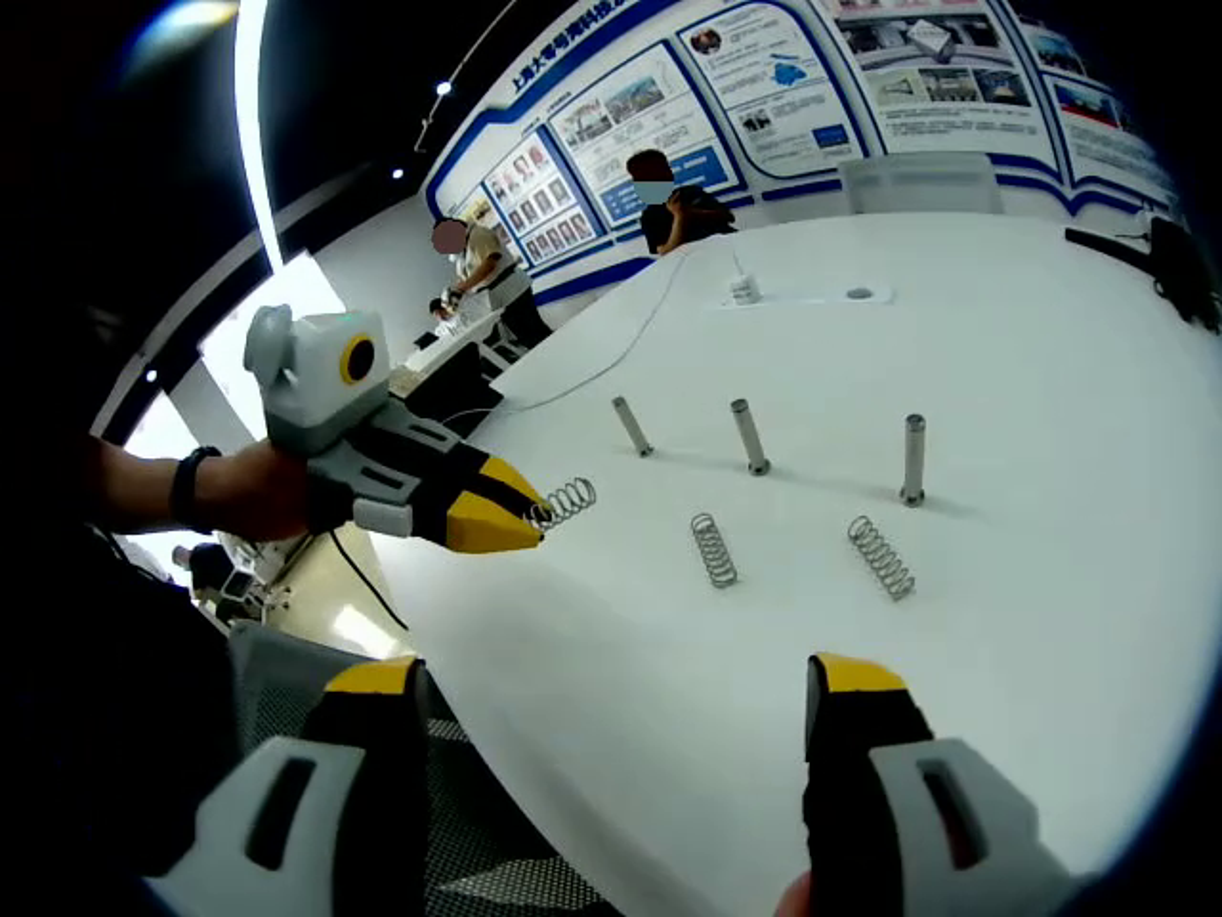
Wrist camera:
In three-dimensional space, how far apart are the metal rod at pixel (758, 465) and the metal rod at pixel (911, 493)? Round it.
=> 11 cm
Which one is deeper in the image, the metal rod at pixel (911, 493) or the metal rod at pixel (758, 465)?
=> the metal rod at pixel (758, 465)
